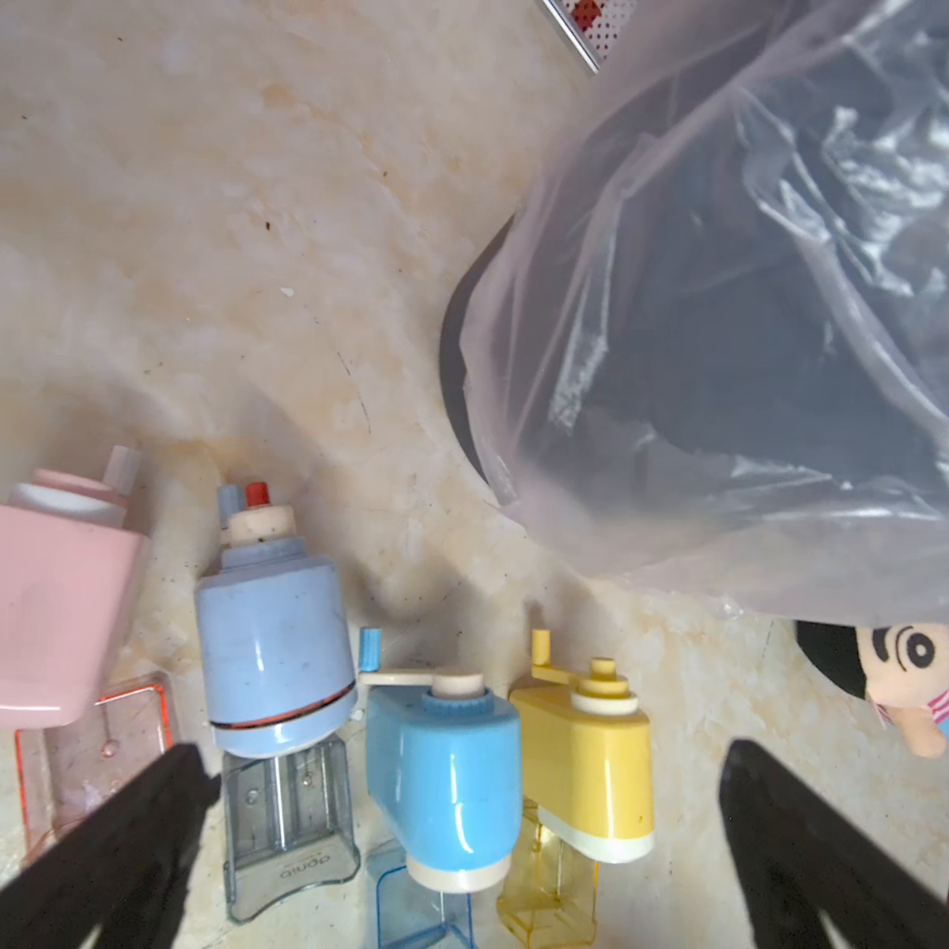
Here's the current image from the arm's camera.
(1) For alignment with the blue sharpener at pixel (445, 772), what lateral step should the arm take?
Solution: Probably 0.6 cm left.
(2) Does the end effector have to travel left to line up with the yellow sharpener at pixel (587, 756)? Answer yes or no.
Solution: no
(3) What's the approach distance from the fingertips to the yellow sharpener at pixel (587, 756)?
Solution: 11.6 cm from the fingertips.
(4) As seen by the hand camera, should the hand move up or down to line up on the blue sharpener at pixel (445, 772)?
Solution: Head down to aim at the blue sharpener at pixel (445, 772).
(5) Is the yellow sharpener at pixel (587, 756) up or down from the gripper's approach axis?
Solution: In the gripper's frame, pointing straight at the yellow sharpener at pixel (587, 756) requires the gripper to move down.
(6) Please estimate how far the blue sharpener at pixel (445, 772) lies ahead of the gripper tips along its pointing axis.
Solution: 8.6 cm in the pointing direction.
